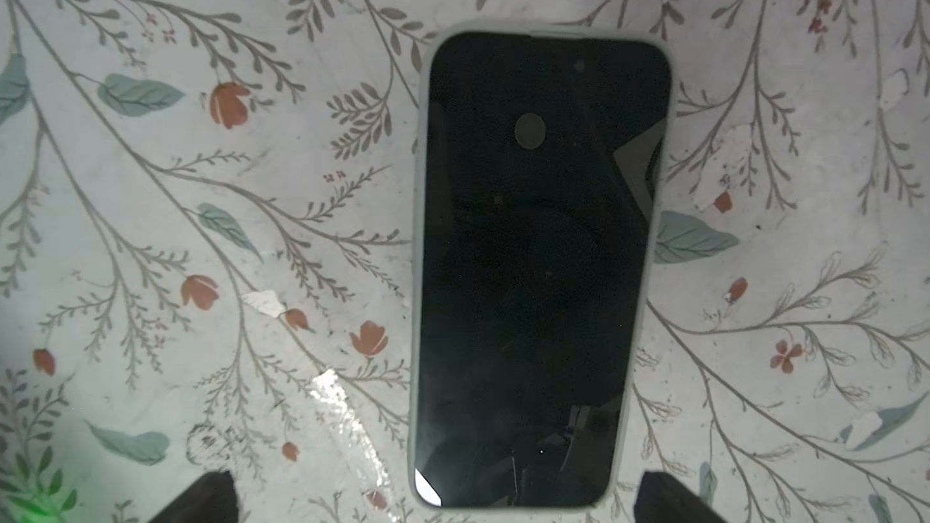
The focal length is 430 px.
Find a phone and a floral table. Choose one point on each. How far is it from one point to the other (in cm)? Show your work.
Phone: at (538, 267), depth ~ 14.4 cm
Floral table: at (121, 65), depth ~ 12.6 cm
Difference across the image ~ 13.6 cm
Depth difference = 14.4 - 12.6 = 1.8 cm
Total distance = sqrt(difference across the image**2 + depth difference**2) = sqrt(13.6**2 + 1.8**2) = 13.7 cm
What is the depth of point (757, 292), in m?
0.149
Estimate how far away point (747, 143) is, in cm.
13.8
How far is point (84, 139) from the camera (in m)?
0.130
